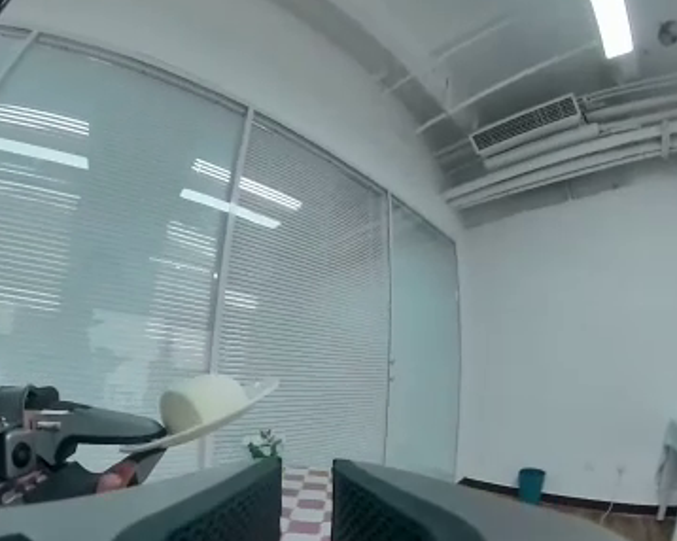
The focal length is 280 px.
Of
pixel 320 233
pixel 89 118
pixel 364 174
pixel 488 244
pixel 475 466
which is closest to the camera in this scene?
pixel 89 118

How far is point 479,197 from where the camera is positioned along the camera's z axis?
262.1cm

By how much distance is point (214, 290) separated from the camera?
1.059 metres

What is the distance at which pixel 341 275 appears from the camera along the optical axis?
5.167 ft

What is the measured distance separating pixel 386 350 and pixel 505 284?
1.583 m

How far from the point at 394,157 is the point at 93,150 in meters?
1.989

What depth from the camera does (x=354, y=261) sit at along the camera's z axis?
167.5cm

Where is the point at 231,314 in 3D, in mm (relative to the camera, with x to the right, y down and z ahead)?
(-427, 170, 1082)

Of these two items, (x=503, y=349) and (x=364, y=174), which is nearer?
(x=364, y=174)

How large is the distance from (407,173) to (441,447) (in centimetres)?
226.1

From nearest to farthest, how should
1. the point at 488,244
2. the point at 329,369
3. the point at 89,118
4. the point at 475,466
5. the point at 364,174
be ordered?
the point at 89,118
the point at 329,369
the point at 364,174
the point at 475,466
the point at 488,244

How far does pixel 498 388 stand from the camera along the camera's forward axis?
2.276 m

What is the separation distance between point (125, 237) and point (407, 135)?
2429mm

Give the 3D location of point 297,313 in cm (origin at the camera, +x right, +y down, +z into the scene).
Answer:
(-19.0, 19.7, 131.5)

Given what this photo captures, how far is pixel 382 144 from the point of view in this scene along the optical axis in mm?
2184

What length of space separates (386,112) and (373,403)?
7.560 feet

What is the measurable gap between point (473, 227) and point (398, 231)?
1.361m

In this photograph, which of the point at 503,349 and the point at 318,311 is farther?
the point at 503,349

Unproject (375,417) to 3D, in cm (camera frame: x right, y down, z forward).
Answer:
(22.7, 84.2, 151.3)

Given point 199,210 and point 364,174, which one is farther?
point 364,174

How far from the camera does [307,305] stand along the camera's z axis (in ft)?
4.463

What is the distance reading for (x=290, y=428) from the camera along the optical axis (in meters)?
1.129

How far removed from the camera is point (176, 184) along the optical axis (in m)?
1.055
